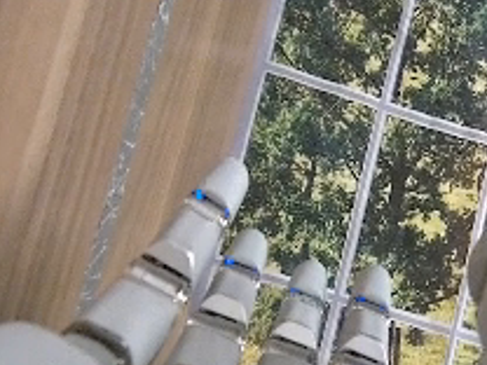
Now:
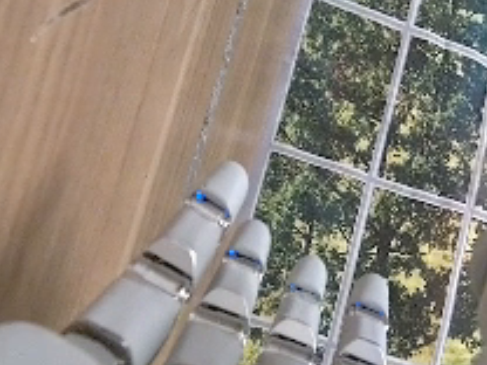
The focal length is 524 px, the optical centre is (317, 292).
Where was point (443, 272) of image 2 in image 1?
[467, 214]
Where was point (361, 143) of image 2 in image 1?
[372, 63]
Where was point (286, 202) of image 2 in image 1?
[285, 133]
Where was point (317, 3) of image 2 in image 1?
out of view
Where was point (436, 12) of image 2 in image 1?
out of view
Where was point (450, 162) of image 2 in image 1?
[476, 86]
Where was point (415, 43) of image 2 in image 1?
out of view
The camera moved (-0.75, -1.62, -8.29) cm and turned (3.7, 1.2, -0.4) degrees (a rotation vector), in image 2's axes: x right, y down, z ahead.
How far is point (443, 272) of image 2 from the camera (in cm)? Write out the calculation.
Match in image 1: (467, 214)
Lens distortion: small, but non-square pixels can throw off triangulation
Depth by eye: about 65.7 cm
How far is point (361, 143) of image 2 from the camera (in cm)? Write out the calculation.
Match in image 1: (372, 63)
Lens distortion: small, but non-square pixels can throw off triangulation
Depth by eye: about 66.2 cm
